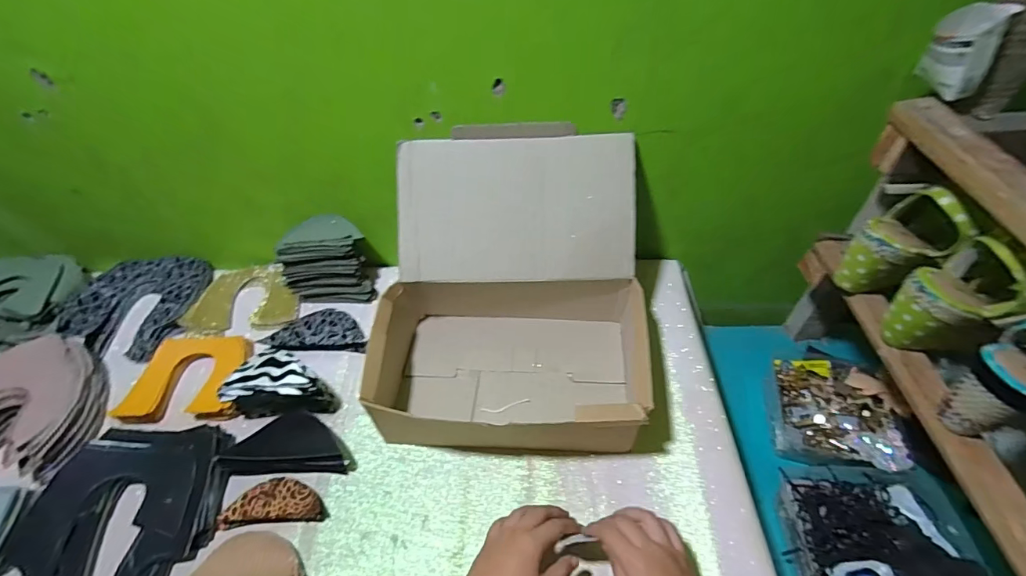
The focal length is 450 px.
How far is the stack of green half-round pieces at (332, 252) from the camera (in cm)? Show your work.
Edge pixels: (275, 259), (367, 260)
Real size ≈ 14.7 cm
Size in the image = sqrt((367 - 275)^2 + (260 - 259)^2) = 92 px
Depth = focal length * real size / size in the image = 450 * 14.7 / 92 = 71.9 cm
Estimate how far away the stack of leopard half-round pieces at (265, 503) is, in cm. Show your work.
Edge pixels: (217, 521), (326, 510)
Real size ≈ 13.0 cm
Size in the image = sqrt((326 - 217)^2 + (521 - 510)^2) = 110 px
Depth = focal length * real size / size in the image = 450 * 13.0 / 110 = 53.2 cm
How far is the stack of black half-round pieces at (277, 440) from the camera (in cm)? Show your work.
Edge pixels: (217, 460), (352, 457)
Real size ≈ 17.2 cm
Size in the image = sqrt((352 - 217)^2 + (460 - 457)^2) = 135 px
Depth = focal length * real size / size in the image = 450 * 17.2 / 135 = 57.3 cm
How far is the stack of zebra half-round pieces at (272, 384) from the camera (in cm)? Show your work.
Edge pixels: (218, 397), (332, 389)
Real size ≈ 15.0 cm
Size in the image = sqrt((332 - 218)^2 + (397 - 389)^2) = 114 px
Depth = focal length * real size / size in the image = 450 * 15.0 / 114 = 59.2 cm
